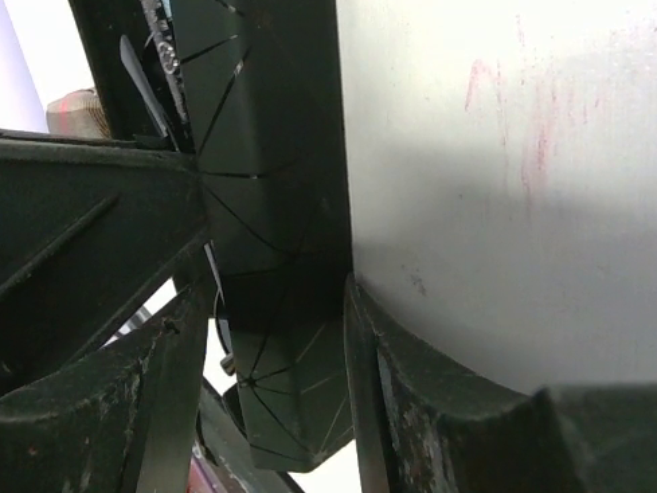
Can you tell how far pixel column 625, row 10 is from the camera? Use cm. Leave out the unit.
6.7

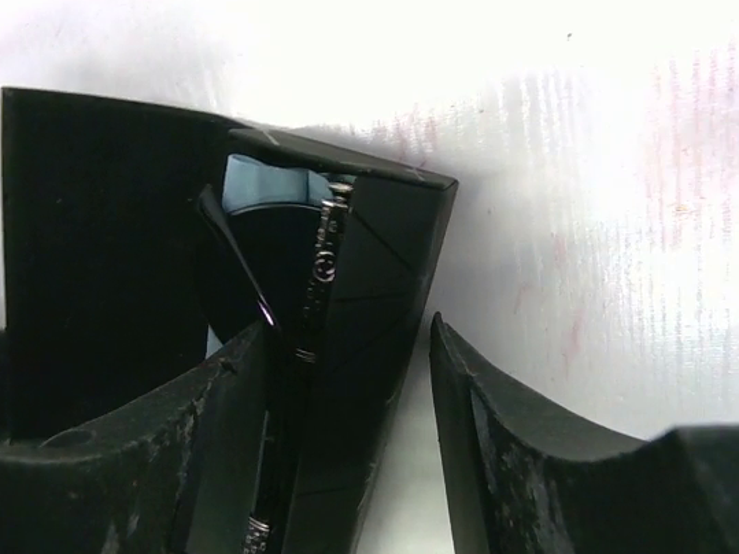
Can you tell how far pixel column 143, row 248 is from the camera? Use cm. Leave out the unit.
14.6

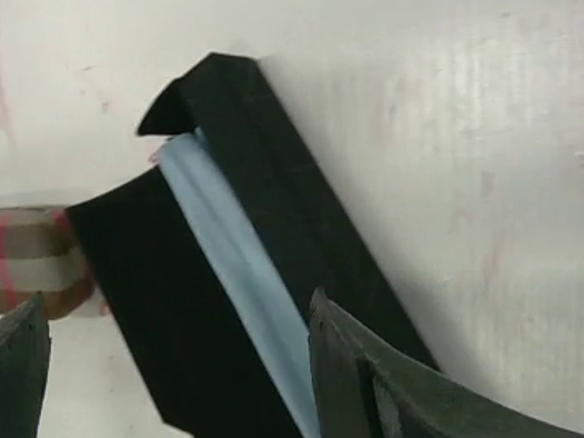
Can you tell how far pixel column 453, row 228 is from the camera? Use cm. Leave out the unit.
21.8

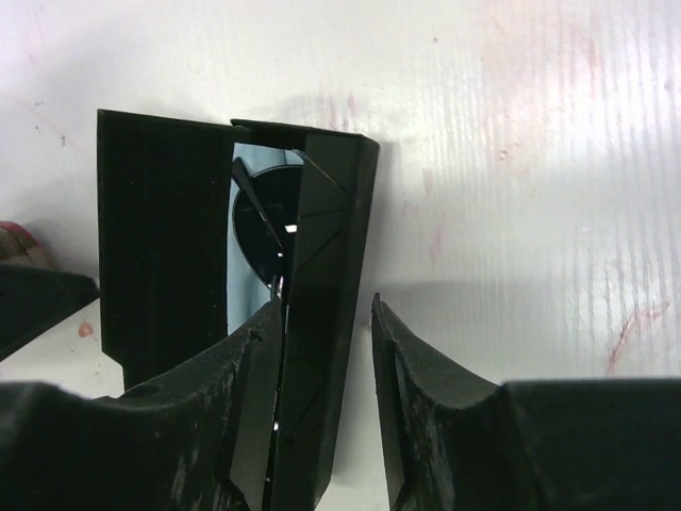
Can you tell how far pixel column 371, row 379 is from the camera? Use cm. Leave out the unit.
18.6

